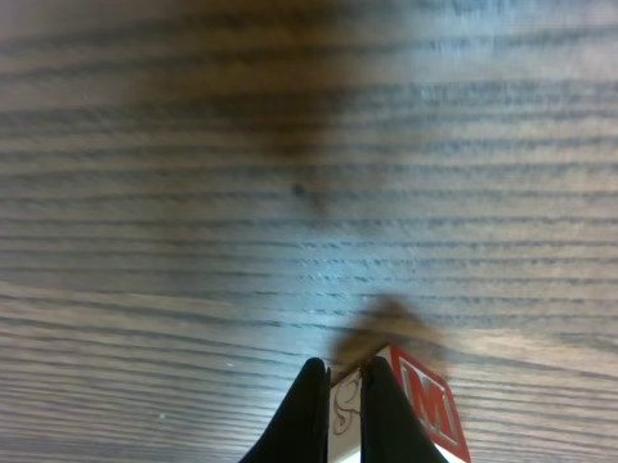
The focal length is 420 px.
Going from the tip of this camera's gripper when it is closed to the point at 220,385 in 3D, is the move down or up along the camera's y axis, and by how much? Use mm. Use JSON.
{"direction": "down", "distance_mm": 19}

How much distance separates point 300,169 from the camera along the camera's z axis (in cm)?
10.7

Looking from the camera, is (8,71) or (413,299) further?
(413,299)

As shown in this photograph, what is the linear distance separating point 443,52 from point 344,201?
0.141ft

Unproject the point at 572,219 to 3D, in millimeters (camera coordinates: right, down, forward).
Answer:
(72, -3, 109)

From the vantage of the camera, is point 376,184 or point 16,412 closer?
point 376,184

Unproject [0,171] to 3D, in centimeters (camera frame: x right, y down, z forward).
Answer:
(-7.9, -1.5, 11.2)

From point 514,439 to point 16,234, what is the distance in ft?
0.593

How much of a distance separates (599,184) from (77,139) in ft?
0.438

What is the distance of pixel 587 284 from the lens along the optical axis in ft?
0.389

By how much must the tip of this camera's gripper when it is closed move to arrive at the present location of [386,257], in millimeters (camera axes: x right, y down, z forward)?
(16, -26, 23)

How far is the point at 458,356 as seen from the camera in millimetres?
135

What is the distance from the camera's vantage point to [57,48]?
0.097m

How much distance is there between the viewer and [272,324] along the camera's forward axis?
0.132 metres

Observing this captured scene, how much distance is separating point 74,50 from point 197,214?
0.151 feet

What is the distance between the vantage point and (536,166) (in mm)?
103

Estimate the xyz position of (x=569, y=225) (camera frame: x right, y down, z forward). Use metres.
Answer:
(0.072, -0.002, 0.110)

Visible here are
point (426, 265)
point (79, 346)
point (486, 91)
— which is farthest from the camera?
point (79, 346)

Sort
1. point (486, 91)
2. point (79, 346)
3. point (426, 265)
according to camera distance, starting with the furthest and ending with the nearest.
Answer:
point (79, 346), point (426, 265), point (486, 91)

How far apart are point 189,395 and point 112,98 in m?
0.101

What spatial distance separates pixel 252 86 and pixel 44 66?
4.8 cm

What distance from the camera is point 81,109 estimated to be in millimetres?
104

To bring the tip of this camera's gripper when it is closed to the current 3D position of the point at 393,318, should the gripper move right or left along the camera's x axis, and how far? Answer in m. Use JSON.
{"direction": "right", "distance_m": 0.020}

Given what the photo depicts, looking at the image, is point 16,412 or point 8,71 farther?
point 16,412

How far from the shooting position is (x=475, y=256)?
11.6 cm

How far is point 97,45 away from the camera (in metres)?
0.096

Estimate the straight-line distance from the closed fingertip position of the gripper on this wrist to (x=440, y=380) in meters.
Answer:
0.060
